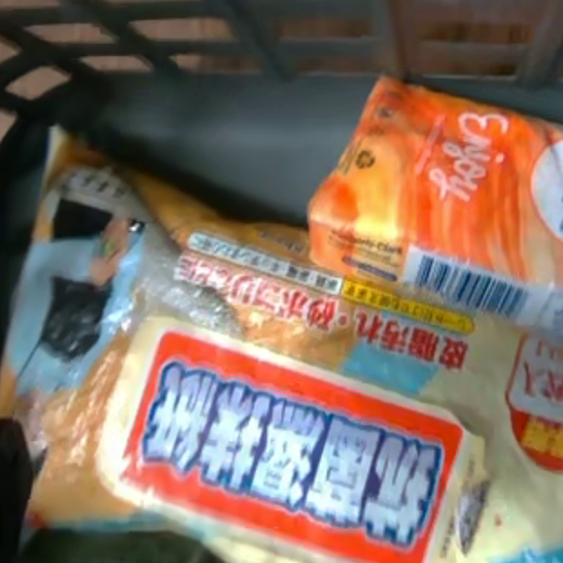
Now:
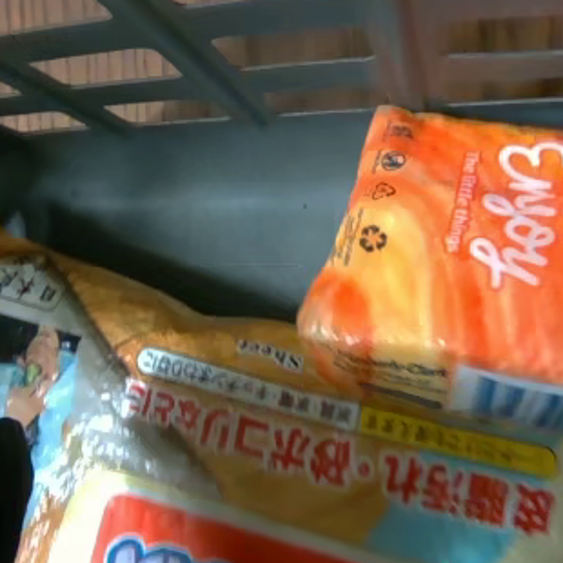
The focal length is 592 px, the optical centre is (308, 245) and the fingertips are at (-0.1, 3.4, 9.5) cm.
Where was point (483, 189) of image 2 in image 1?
[444, 138]
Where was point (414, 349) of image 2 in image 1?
[382, 232]
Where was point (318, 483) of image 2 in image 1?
[311, 328]
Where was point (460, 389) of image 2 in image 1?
[409, 263]
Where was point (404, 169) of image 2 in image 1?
[392, 119]
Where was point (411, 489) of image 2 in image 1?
[373, 335]
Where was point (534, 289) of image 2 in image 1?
[466, 203]
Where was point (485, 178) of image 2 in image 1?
[447, 132]
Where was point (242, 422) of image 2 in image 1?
[261, 285]
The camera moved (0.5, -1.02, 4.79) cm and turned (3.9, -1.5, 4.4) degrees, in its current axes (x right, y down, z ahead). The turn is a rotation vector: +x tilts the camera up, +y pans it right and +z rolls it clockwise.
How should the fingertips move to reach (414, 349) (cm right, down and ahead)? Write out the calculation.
Match in image 1: (382, 232)
Lens distortion: small
With the camera's turn undone = (382, 232) rotated by (-3.9, 1.5, -4.4) degrees = (398, 266)
Disparity in y = 266 - 349 = -83 px
Pixels from centre = 266 - 245 = 21 px
Depth = (focal length · move down - pixels from centre · move ahead) / disparity = (592 · (-1.02) - 21 · 4.79) / (-83) = (-603.84 - 100.59) / (-83) = -704.43 / (-83) = 8.5 cm
Right of the camera = (x - centre x) · depth / focal length = (414 - 308) · 8.5 / 592 = 1.5 cm
Down from the camera = (y - centre y) · depth / focal length = (349 - 245) · 8.5 / 592 = 1.5 cm
From the fingertips = (right, down, depth) - fingertips = (1.5, 1.5, 8.5) - (-0.1, 3.4, 9.5) = (1.6, -1.9, -1.0) cm
Between the fingers? no
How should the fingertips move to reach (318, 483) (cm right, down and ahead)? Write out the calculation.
Match in image 1: (311, 328)
Lens distortion: small
With the camera's turn undone = (311, 328) rotated by (-3.9, 1.5, -4.4) degrees = (335, 368)
Disparity in y = 368 - 483 = -115 px
Pixels from centre = 368 - 245 = 123 px
Depth = (focal length · move down - pixels from centre · move ahead) / disparity = (592 · (-1.02) - 123 · 4.79) / (-115) = (-603.84 - 589.17) / (-115) = -1193.01 / (-115) = 10.4 cm
Right of the camera = (x - centre x) · depth / focal length = (318 - 308) · 10.4 / 592 = 0.2 cm
Down from the camera = (y - centre y) · depth / focal length = (483 - 245) · 10.4 / 592 = 4.2 cm
From the fingertips = (right, down, depth) - fingertips = (0.2, 4.2, 10.4) - (-0.1, 3.4, 9.5) = (0.3, 0.8, 0.9) cm
Between the fingers? maybe
